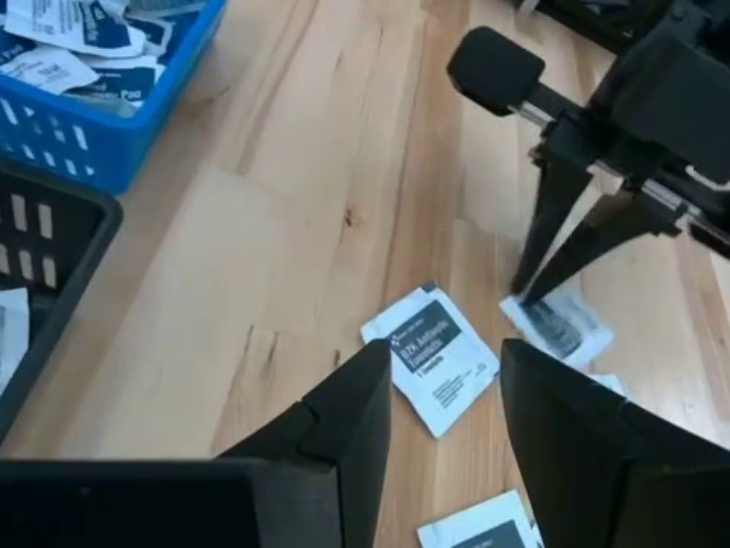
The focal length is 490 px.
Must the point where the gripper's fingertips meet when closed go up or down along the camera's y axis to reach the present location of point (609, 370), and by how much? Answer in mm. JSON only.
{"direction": "down", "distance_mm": 33}

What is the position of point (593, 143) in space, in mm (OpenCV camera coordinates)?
(109, -62, 227)

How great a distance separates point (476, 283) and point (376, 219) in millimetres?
62

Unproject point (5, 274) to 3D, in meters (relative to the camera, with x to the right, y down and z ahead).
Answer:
(-0.119, 0.000, 0.172)

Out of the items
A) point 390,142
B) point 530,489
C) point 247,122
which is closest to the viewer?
point 530,489

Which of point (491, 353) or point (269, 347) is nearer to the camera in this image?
point (269, 347)

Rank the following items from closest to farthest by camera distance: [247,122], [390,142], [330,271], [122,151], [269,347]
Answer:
[122,151] < [269,347] < [330,271] < [247,122] < [390,142]

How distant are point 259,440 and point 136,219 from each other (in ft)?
0.556

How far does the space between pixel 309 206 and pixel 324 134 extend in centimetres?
5.1

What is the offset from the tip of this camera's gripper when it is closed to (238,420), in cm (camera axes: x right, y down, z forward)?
(-6.5, 3.3, 7.4)

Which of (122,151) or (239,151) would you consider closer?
(122,151)

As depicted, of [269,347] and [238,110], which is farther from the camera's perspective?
[238,110]

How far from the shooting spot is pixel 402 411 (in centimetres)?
20.6

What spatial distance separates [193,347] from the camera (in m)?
0.190

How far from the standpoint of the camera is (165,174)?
0.223 meters

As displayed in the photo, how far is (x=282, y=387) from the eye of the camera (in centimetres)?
19.4

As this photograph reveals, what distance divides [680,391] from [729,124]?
172 millimetres

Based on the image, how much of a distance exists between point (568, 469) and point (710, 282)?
349 mm

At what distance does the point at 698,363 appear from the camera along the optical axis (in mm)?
291

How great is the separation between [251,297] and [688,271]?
30.7 cm

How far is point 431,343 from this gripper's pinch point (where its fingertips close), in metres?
0.118

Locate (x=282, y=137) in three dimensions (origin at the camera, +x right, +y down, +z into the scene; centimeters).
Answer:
(-4.2, -7.0, 25.7)

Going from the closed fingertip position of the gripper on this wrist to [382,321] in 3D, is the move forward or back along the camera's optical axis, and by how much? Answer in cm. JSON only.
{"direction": "forward", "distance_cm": 11.5}

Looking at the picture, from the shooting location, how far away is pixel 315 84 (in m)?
0.287

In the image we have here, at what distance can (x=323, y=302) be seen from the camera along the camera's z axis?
0.717 feet

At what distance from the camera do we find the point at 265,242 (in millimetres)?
224

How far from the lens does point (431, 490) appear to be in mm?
194
